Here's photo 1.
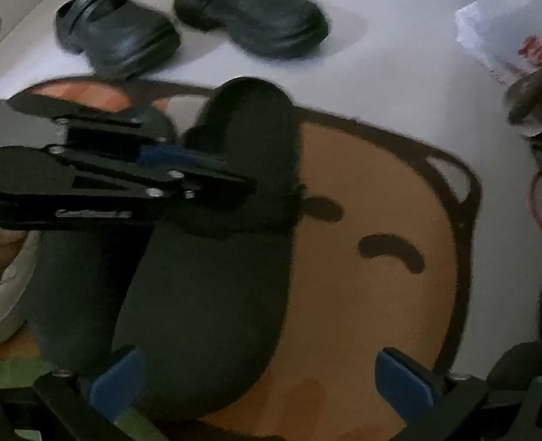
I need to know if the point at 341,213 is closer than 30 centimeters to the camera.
No
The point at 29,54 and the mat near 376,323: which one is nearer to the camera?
mat near 376,323
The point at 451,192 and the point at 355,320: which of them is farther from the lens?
point at 451,192
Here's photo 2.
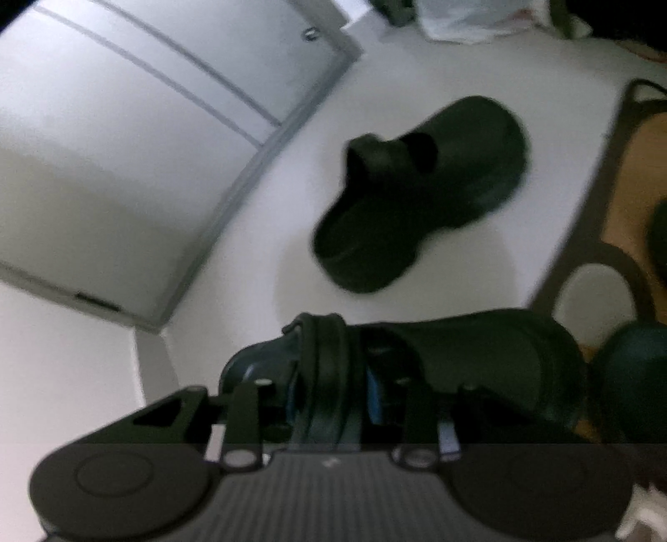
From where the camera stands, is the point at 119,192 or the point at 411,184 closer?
point at 411,184
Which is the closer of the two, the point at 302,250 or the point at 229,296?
point at 302,250
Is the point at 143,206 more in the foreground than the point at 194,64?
No
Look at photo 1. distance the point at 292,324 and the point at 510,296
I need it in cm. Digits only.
22.9
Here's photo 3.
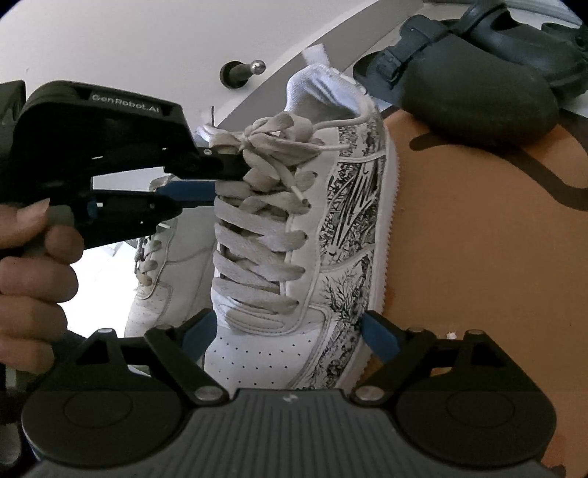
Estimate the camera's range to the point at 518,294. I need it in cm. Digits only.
13.7
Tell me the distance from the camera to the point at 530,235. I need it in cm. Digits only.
14.7
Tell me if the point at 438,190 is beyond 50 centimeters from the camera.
No
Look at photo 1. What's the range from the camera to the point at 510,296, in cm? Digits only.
36.2
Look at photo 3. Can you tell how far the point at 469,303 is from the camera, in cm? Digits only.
15.6
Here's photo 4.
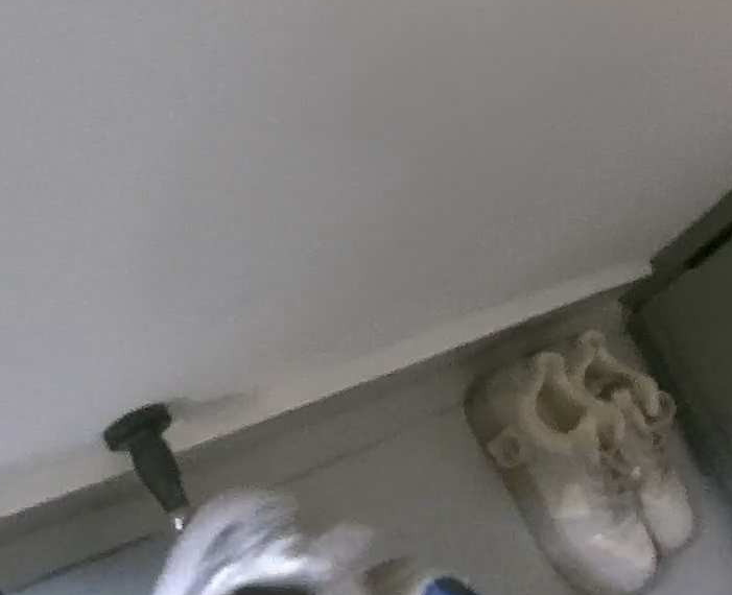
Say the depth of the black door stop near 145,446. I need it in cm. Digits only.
37.6
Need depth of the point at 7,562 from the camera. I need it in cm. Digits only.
40.8
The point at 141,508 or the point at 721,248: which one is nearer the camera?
point at 141,508
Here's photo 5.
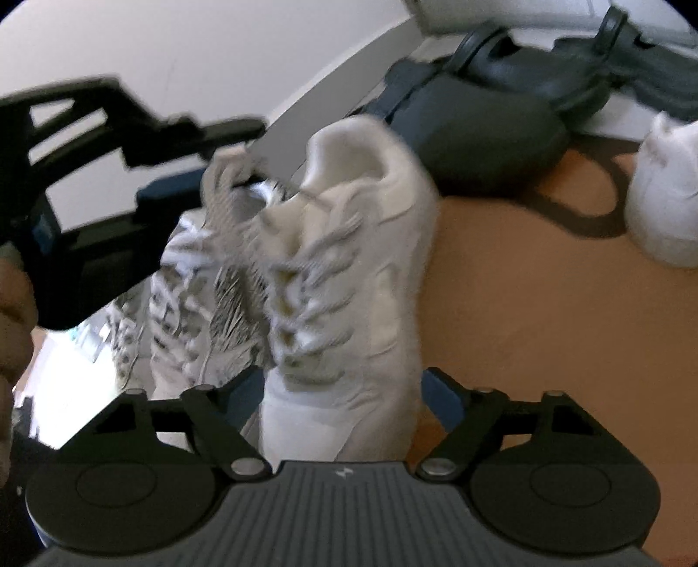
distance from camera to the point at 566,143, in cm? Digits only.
20.0
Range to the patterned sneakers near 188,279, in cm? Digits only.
19.4
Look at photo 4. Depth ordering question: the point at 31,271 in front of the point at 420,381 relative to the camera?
Yes
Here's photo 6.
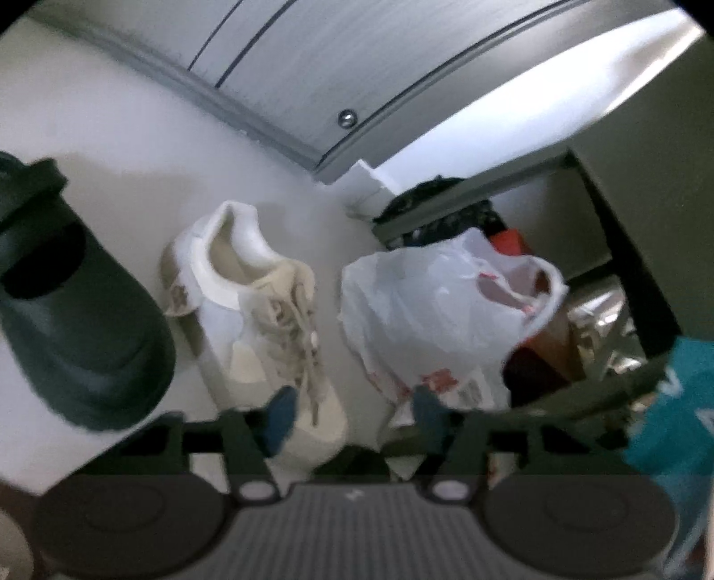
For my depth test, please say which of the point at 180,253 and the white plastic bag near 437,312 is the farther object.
white plastic bag near 437,312
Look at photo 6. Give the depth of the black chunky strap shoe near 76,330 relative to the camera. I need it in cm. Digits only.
13.7
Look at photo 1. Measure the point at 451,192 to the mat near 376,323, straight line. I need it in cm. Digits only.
17.7
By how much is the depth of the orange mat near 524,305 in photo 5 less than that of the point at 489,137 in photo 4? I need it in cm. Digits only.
15.7
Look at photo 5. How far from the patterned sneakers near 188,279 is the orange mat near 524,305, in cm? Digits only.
21.6
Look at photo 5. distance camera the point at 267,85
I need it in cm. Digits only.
39.0
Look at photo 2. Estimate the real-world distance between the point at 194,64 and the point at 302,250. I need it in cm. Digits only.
37.3
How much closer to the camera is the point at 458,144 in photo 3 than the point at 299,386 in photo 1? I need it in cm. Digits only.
10.4
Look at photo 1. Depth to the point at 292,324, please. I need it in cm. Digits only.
34.4
